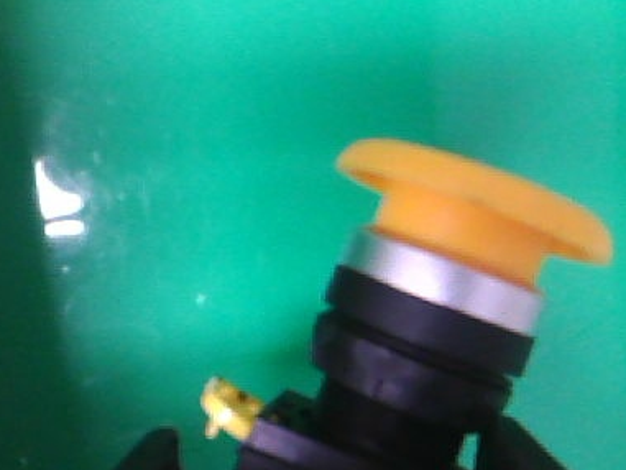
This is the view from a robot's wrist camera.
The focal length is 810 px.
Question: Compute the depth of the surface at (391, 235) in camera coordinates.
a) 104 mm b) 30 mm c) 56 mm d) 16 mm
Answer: a

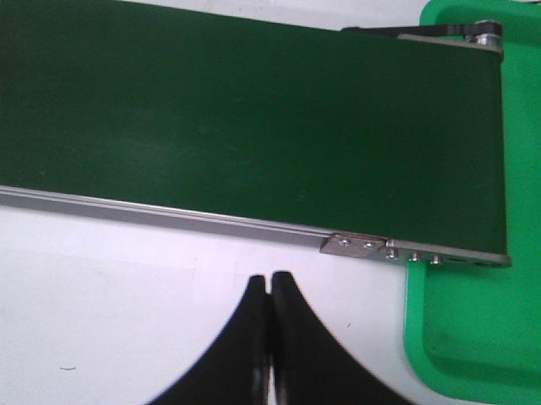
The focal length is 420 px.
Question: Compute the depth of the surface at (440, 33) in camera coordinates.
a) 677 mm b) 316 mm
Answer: b

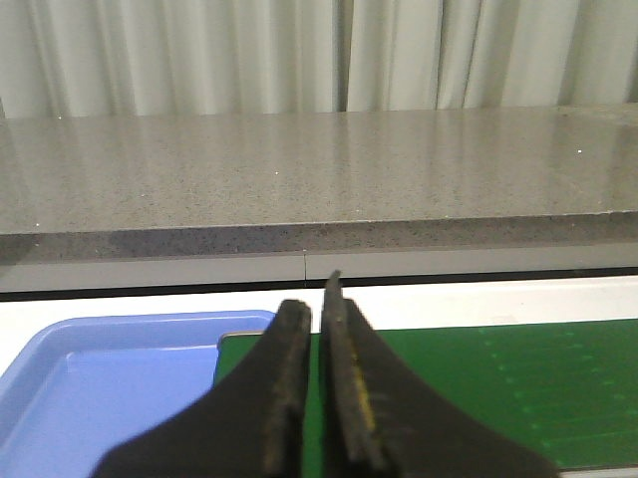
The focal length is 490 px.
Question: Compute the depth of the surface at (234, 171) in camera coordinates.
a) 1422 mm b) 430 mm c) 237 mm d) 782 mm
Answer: d

